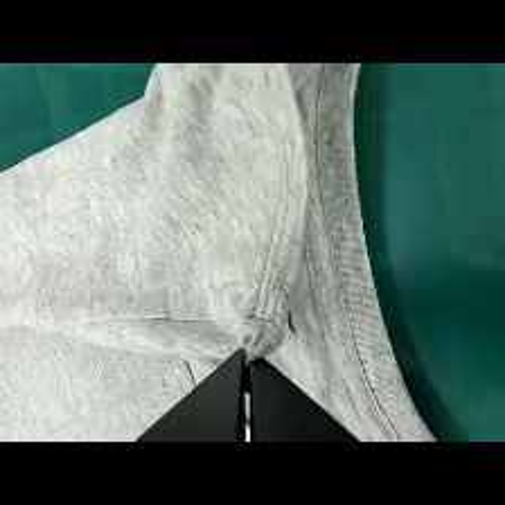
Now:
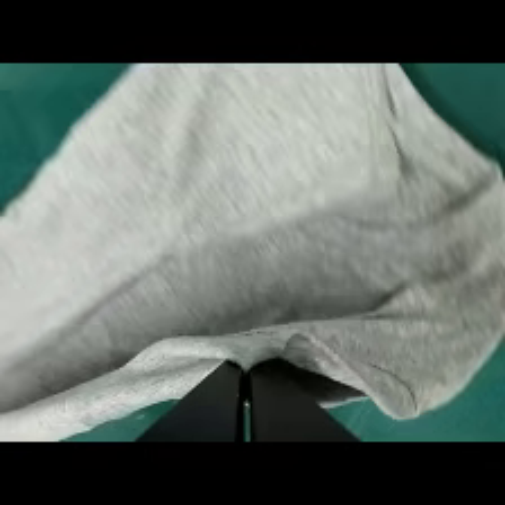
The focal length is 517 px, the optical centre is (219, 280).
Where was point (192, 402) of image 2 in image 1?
on the gripper
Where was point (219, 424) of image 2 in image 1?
on the gripper
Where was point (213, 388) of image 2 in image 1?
on the gripper
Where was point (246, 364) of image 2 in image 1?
on the gripper
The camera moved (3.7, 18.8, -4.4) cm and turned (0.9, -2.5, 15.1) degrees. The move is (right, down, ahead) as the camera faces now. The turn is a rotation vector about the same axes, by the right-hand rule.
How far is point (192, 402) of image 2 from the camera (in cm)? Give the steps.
Same point in image 1: it moves with the camera, so can't triangulate
Estimated depth ≈ 12.4 cm
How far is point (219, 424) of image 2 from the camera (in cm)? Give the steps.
Same point in image 1: it moves with the camera, so can't triangulate
Estimated depth ≈ 11.4 cm
